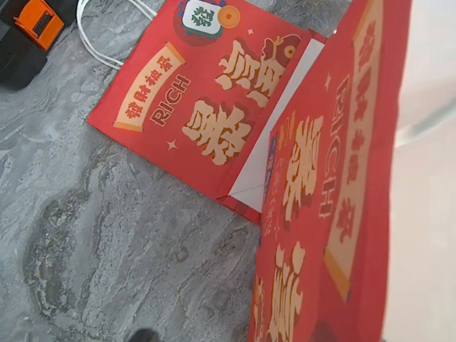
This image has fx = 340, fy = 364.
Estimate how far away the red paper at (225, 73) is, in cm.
37.3
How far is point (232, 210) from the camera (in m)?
0.355
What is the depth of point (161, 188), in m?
0.361
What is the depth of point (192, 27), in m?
0.396
